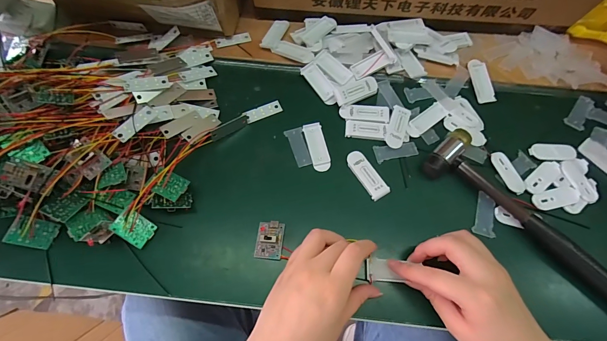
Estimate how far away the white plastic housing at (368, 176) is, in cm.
33.7
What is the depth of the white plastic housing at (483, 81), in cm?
38.3
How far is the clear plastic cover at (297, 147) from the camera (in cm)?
35.0
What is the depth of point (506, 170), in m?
0.34
